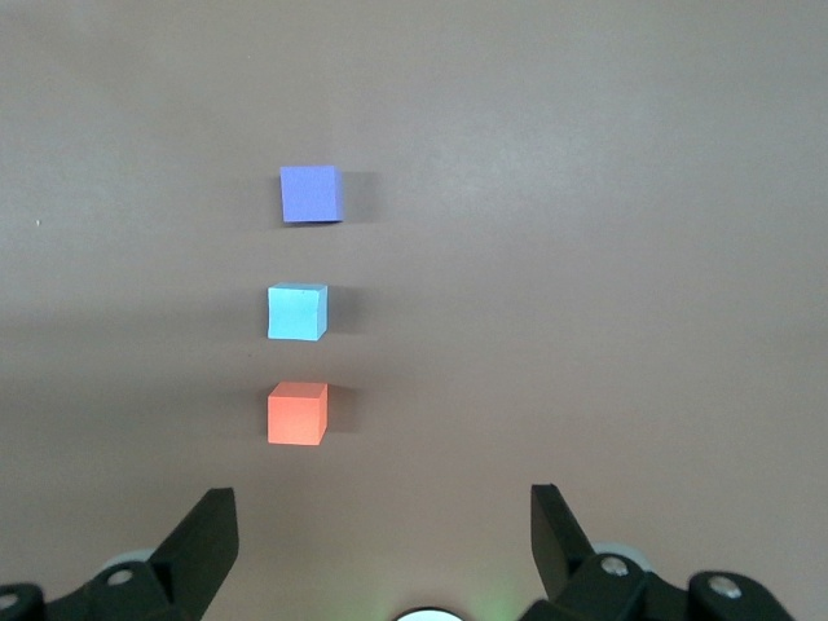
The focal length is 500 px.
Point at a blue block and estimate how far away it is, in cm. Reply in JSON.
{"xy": [298, 313], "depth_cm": 57.6}
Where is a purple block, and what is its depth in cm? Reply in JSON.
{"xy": [311, 194], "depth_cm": 55.8}
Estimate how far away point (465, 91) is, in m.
0.591
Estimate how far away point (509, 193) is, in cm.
61.3
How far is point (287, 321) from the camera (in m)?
0.577
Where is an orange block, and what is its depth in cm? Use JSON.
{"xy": [298, 412], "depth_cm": 60.4}
